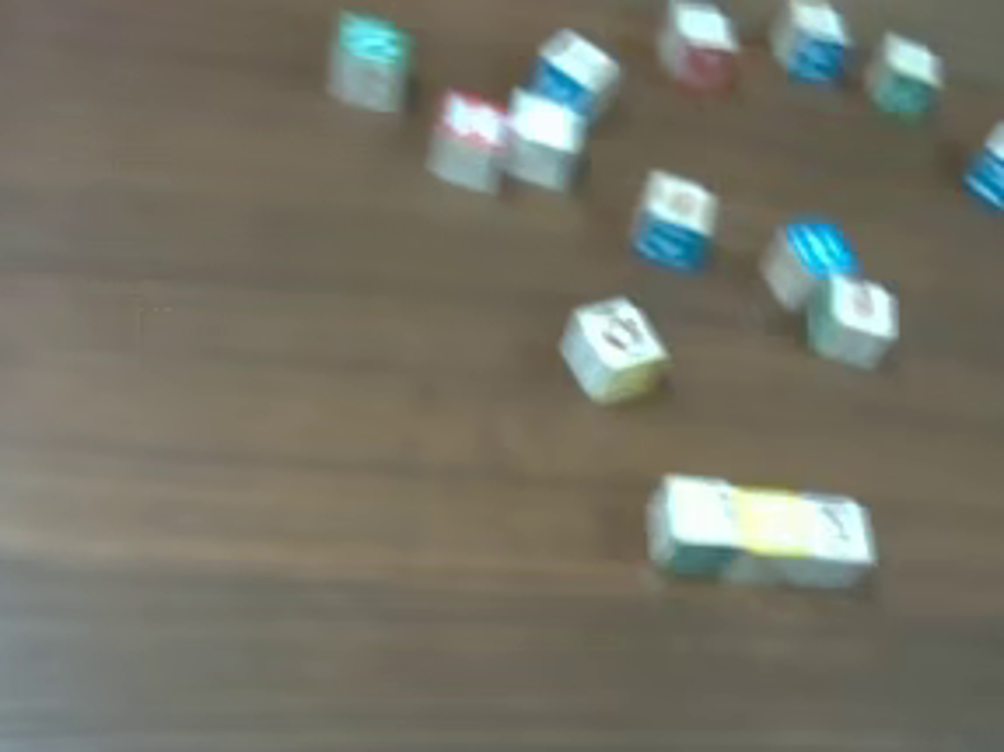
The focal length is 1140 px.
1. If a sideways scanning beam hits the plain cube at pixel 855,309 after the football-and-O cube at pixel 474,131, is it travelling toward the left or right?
Right.
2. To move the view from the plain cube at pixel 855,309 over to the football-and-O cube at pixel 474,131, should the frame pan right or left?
Left.
